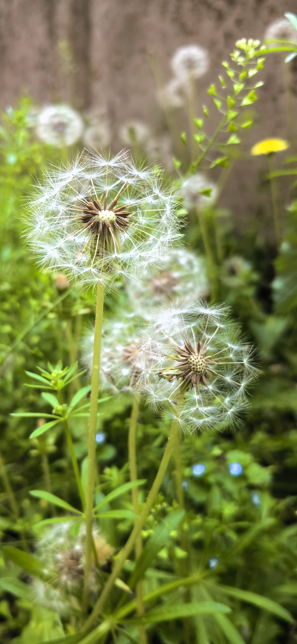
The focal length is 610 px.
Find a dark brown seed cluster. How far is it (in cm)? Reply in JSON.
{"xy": [104, 217], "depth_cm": 18.1}
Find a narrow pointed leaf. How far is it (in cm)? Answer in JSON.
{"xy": [180, 612], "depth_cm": 21.9}
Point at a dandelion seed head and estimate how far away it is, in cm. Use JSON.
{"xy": [59, 125], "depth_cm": 54.6}
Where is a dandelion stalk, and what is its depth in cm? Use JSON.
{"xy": [92, 431], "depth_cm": 19.4}
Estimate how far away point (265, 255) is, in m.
0.57
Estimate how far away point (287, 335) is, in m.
0.50
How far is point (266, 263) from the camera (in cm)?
57.0
